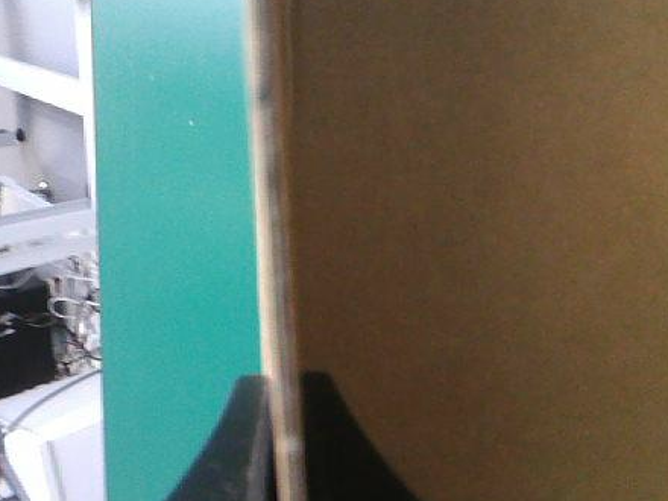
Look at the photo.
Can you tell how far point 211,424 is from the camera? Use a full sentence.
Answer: Point 211,424 sits 0.47 meters from the camera.
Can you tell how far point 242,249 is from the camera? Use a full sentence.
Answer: Point 242,249 sits 0.40 meters from the camera.
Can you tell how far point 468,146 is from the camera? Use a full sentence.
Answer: Point 468,146 sits 0.16 meters from the camera.
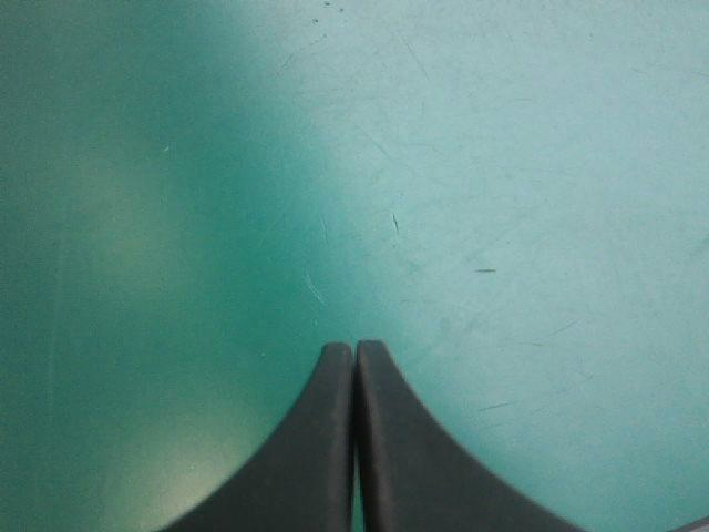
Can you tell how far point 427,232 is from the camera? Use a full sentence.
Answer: Point 427,232 sits 0.27 meters from the camera.
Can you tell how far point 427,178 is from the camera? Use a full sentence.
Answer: Point 427,178 sits 0.28 meters from the camera.
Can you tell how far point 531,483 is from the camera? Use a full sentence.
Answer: Point 531,483 sits 0.23 meters from the camera.
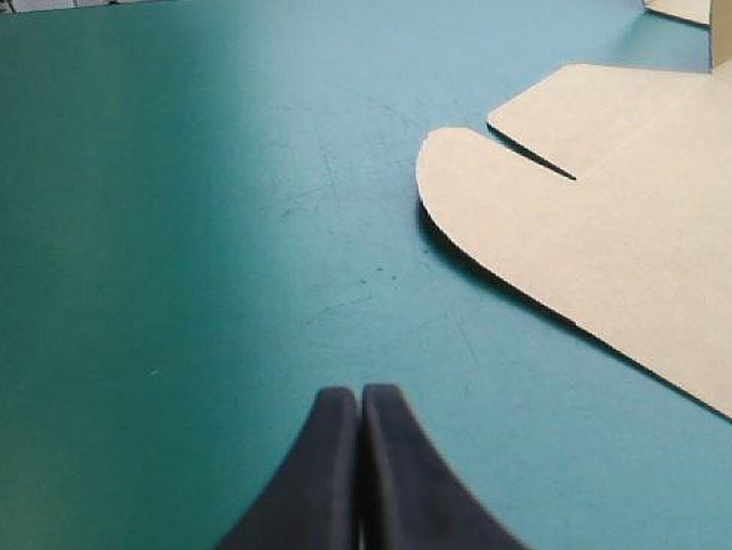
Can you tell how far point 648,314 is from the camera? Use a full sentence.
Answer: Point 648,314 sits 0.37 meters from the camera.
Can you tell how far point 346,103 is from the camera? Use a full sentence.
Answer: Point 346,103 sits 0.53 meters from the camera.
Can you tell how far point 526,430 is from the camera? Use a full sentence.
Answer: Point 526,430 sits 0.32 meters from the camera.
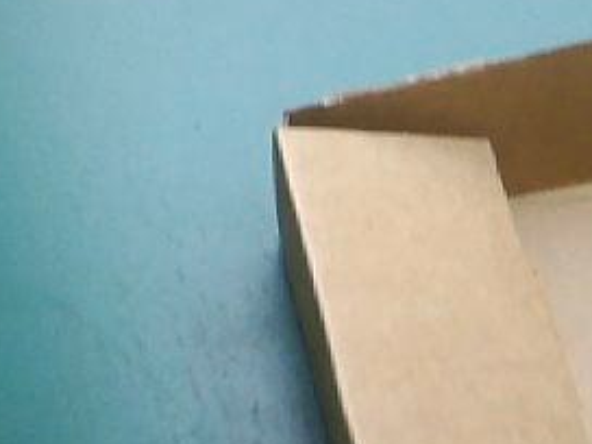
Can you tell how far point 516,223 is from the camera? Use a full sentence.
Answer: Point 516,223 sits 0.49 meters from the camera.
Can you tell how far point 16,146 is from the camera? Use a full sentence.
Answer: Point 16,146 sits 0.50 meters from the camera.
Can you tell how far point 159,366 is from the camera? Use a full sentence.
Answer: Point 159,366 sits 0.46 meters from the camera.
